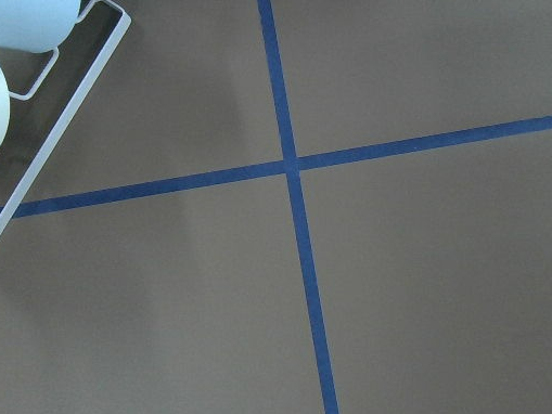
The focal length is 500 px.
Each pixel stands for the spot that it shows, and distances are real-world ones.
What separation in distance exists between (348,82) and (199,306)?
0.198 m

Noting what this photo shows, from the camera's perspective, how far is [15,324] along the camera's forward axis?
379mm

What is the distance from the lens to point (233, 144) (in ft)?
1.231

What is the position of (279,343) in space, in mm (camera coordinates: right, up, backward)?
(2, -100, -370)

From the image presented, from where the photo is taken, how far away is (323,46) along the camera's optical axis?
1.227 ft

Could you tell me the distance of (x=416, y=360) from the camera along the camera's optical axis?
365 millimetres

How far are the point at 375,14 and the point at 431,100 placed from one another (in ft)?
0.247

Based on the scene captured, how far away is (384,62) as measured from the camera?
1.220 ft

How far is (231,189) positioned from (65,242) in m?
0.128

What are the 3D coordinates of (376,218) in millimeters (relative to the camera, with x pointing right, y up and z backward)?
(74, -8, -369)

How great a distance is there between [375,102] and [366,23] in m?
0.059

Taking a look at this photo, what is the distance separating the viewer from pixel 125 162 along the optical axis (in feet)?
1.242

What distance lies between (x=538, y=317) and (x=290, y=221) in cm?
19.7

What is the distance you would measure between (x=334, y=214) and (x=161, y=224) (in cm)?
12.8

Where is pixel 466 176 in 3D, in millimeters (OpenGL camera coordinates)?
(141, 23, -367)

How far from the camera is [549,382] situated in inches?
14.20

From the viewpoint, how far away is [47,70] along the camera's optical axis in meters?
0.377

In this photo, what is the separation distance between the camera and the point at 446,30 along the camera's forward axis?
370 millimetres
